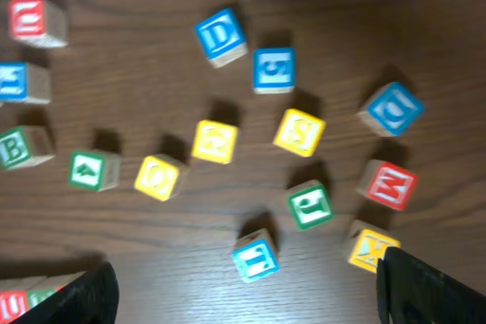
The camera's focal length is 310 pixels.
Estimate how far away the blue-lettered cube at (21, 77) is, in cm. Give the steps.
Physical size ≈ 3.3 cm
Endpoints: (21, 62), (21, 102)
Apparent size = 102 − 62 = 40 px
Distance from the camera = focal length × physical size ÷ apparent size = 310 × 3.3 ÷ 40 = 25.6 cm
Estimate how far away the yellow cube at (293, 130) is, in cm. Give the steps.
Physical size ≈ 3.2 cm
Endpoints: (280, 124), (318, 141)
Apparent size = √((318 − 280)² + (141 − 124)²) = 42 px
Distance from the camera = focal length × physical size ÷ apparent size = 310 × 3.2 ÷ 42 = 23.6 cm
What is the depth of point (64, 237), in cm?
30.2
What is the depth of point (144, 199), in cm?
28.9
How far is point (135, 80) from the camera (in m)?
0.280
